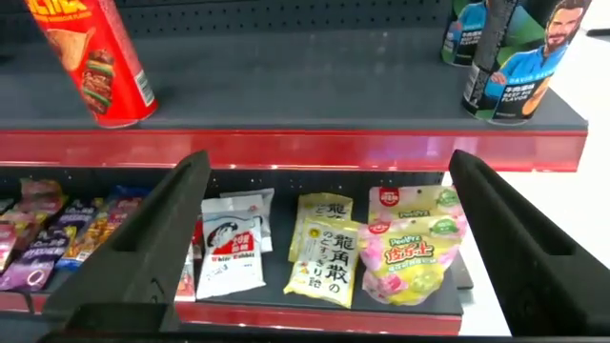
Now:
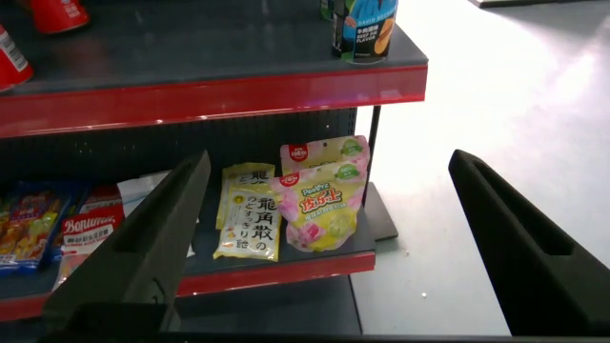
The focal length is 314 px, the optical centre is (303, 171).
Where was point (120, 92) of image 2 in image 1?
[235, 135]
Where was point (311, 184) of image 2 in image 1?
[401, 234]
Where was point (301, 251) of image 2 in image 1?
[377, 300]
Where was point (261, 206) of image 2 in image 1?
[337, 243]
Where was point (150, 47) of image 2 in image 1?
[262, 84]
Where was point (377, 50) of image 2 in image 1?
[525, 111]
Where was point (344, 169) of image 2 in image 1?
[441, 223]
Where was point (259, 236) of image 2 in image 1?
[333, 277]
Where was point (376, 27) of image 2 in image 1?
[531, 86]
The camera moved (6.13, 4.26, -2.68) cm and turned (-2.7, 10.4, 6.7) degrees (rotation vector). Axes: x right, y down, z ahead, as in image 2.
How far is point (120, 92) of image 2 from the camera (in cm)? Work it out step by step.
Same point in image 1: (235, 135)
Lens distortion: small
Corrected for the turn = (235, 135) rotated by (2.7, -10.4, -6.7) degrees = (167, 130)
Parallax in x = 167 - 120 = 47 px
Pixels from centre = 167 - 303 = -136 px
Depth = (focal length · move right - pixels from centre · move ahead) / parallax = (314 · 6.13 - (-136) · (-2.68)) / 47 = (1924.82 - 364.48) / 47 = 1560.34 / 47 = 33.2 cm
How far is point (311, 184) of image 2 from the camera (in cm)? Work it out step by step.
Same point in image 1: (401, 234)
Lens distortion: small
Corrected for the turn = (401, 234) rotated by (2.7, -10.4, -6.7) degrees = (346, 209)
Parallax in x = 346 - 311 = 35 px
Pixels from centre = 346 - 303 = 43 px
Depth = (focal length · move right - pixels from centre · move ahead) / parallax = (314 · 6.13 - 43 · (-2.68)) / 35 = (1924.82 - (-115.24)) / 35 = 2040.06 / 35 = 58.3 cm
